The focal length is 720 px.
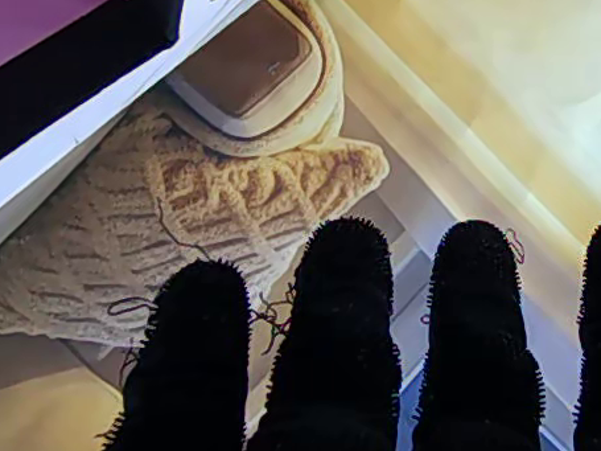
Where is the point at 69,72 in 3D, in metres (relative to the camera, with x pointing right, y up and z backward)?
(-0.053, 0.037, -0.182)

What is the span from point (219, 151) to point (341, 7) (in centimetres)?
14.5

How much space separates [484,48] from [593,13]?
10.4 centimetres

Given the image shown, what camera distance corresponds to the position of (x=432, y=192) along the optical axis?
1.766ft

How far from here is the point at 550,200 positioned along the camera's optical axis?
53.7 centimetres

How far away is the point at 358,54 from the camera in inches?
21.77

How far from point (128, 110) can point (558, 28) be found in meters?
0.339

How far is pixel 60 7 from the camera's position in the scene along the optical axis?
0.185 meters

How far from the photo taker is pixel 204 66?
0.549 metres

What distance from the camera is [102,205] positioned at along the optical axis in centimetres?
54.3

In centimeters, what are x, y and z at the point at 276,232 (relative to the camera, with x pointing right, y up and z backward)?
(-1.4, -0.4, -53.7)

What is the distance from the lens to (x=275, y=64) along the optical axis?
0.549 metres

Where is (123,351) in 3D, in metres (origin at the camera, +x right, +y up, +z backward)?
(-0.114, -0.083, -0.536)

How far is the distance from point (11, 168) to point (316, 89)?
219mm

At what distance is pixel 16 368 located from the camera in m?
0.535

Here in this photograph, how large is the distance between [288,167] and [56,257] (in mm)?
166

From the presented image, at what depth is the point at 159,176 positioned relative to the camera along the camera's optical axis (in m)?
0.546

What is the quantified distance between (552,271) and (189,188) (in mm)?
275
